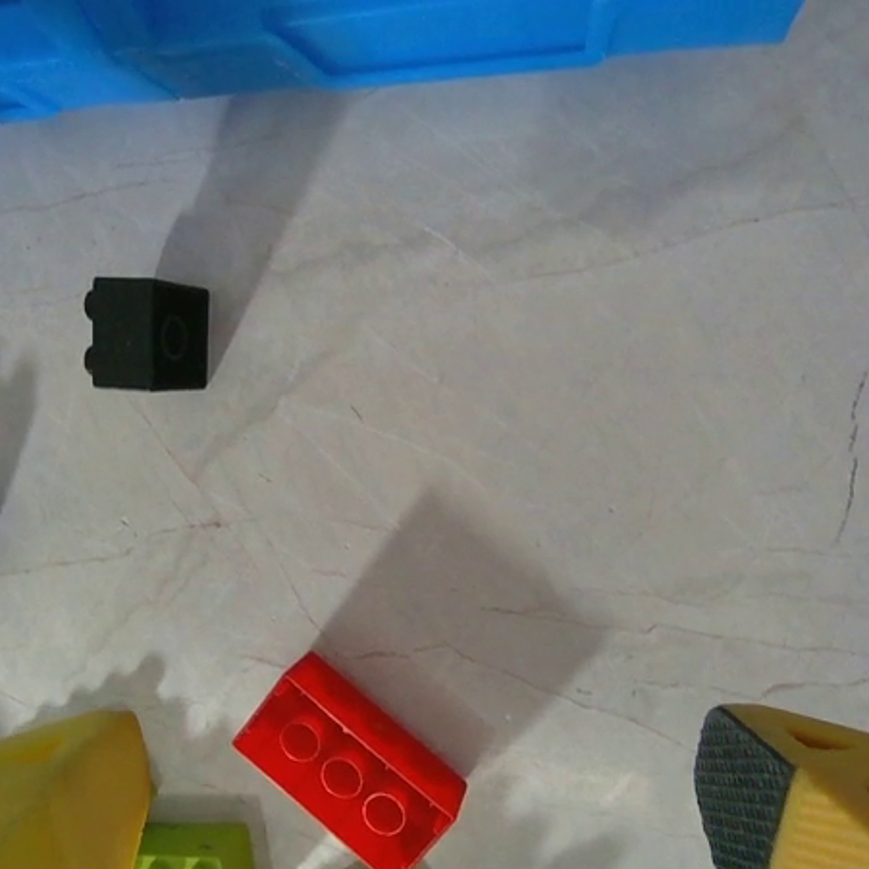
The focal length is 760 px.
1. which side of the image does the tipped black brick located at 151,334 need to move toward to line up with the gripper?
right
2. The loose red brick located at 349,769 is where the tipped black brick located at 151,334 has to end up. Which way does it move, left or right?
right
3. Would the fingertips overshoot the loose red brick located at 349,769 if the gripper advanced 4 cm?
nope
4. Which direction on screen, down or up, brings the tipped black brick located at 151,334 to the loose red brick located at 349,769?
down
